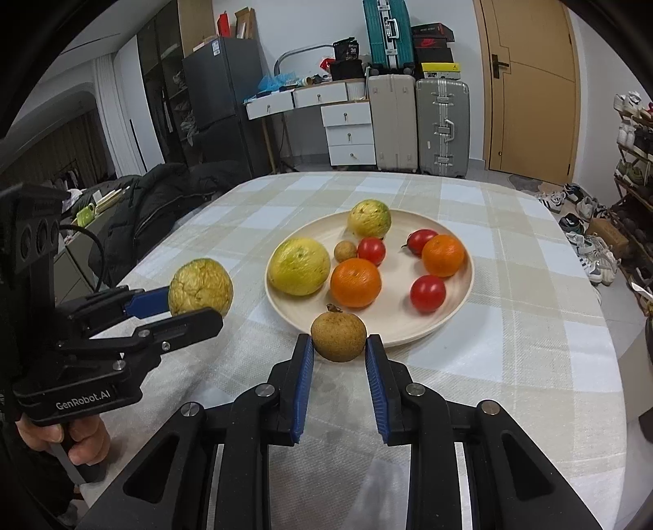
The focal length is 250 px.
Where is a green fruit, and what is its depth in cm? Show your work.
Location: (300, 263)
Edge pixels: (289, 294), (310, 239)
Apparent span = sqrt((310 - 289)^2 + (294 - 239)^2) = 59 px
Physical span: about 5.1 cm
Distance from the camera = focal length * physical span / apparent span = 250 * 5.1 / 59 = 21.6 cm
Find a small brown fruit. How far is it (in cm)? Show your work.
Location: (338, 334)
Edge pixels: (327, 359), (348, 313)
Apparent span = sqrt((348 - 327)^2 + (359 - 313)^2) = 51 px
Physical span: about 2.5 cm
Distance from the camera = focal length * physical span / apparent span = 250 * 2.5 / 51 = 12.3 cm
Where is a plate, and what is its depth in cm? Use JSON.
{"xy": [391, 317], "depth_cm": 20.5}
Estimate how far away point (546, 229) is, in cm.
27.6
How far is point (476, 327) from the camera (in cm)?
18.6
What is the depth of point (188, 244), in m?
0.372
